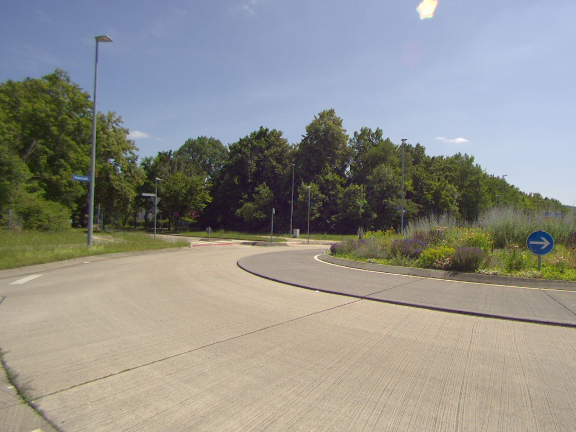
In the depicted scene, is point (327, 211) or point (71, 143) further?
point (327, 211)

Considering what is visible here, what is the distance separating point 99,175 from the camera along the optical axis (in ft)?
149

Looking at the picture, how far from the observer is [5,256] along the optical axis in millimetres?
11502

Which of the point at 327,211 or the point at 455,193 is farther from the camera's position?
the point at 455,193

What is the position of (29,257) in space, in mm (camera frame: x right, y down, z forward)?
(-7493, 1145, 11480)

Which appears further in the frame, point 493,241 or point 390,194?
point 390,194

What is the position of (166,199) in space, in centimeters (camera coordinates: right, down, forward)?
(-1820, -240, 5769)

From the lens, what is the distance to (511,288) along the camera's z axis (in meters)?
7.22

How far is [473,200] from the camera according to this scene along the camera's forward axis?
66069mm

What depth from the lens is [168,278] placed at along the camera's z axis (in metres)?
8.97

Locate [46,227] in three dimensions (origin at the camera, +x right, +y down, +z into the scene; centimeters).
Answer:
(-1666, 75, 2729)

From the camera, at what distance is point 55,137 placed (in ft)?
120

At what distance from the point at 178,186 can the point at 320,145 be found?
20.8m

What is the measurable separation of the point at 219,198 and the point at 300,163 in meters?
14.3

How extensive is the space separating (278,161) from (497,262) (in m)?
53.4

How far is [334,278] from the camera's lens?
8.48 m

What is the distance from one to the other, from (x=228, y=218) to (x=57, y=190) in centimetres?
3177

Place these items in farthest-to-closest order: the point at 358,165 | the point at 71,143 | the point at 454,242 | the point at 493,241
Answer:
the point at 358,165 > the point at 71,143 > the point at 493,241 > the point at 454,242

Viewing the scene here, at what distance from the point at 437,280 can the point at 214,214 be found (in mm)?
60975

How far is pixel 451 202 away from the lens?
223ft

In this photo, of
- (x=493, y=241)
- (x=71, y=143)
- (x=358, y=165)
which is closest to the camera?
(x=493, y=241)

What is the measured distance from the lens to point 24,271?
33.8 feet

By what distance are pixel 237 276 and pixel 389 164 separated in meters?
50.3
